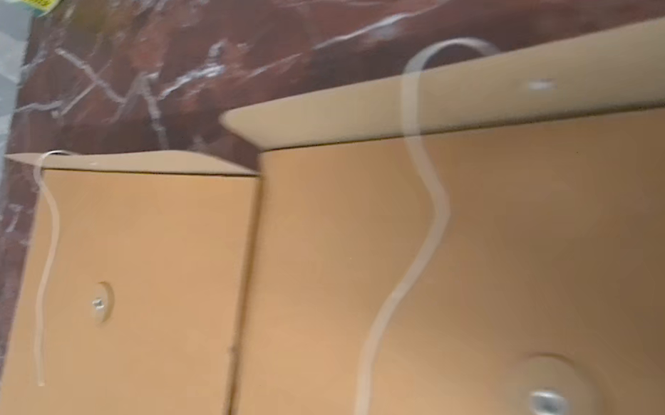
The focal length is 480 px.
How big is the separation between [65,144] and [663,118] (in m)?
0.36

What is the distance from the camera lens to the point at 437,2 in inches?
7.92

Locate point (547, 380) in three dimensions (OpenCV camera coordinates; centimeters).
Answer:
(5.9, 4.7, 16.1)

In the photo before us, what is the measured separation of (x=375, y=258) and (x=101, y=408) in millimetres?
192

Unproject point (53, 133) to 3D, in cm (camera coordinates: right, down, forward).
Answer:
(-23.5, -5.8, 36.2)

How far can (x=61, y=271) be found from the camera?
314 mm

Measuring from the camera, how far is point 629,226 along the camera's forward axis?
157 millimetres

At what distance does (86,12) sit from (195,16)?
0.500ft

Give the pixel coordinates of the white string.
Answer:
(441,213)

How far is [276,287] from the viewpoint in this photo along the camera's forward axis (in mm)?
216

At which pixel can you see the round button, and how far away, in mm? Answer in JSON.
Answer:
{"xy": [549, 403], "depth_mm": 160}

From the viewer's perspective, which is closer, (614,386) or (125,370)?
(614,386)

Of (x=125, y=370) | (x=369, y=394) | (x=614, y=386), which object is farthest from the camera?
(x=125, y=370)

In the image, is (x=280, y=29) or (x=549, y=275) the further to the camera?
(x=280, y=29)

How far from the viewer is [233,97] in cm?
25.2

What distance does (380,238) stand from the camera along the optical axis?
0.636ft

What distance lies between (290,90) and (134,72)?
14.3 cm

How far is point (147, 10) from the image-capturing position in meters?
0.32

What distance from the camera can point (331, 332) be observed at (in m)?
0.20
